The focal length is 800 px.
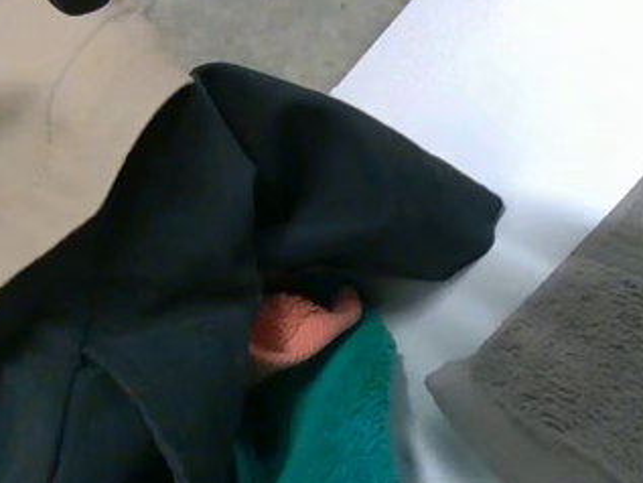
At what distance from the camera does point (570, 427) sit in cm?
21.6

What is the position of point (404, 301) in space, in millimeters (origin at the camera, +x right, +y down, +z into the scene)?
(34, 24, 323)

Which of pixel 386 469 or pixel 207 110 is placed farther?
pixel 207 110

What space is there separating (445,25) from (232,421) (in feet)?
1.175

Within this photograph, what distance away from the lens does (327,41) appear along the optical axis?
624mm

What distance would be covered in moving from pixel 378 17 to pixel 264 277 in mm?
390

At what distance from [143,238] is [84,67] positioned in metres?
0.057

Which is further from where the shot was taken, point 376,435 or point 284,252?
point 284,252

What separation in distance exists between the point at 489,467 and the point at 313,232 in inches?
4.02

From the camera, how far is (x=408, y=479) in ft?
0.822

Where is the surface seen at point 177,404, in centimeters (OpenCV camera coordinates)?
(-3.9, 4.5, 22.6)

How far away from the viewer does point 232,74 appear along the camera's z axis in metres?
0.286

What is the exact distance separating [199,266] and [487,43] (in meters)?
0.251

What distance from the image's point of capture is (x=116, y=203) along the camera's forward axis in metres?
0.256

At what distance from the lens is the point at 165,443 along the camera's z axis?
8.19 inches

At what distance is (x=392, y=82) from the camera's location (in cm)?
53.0

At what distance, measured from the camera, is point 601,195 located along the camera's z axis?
271mm

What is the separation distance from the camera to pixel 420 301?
0.315m

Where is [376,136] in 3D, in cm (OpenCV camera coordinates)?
(2.0, -3.8, 28.8)

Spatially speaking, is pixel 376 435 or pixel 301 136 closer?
pixel 376 435

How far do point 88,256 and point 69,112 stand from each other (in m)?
0.045
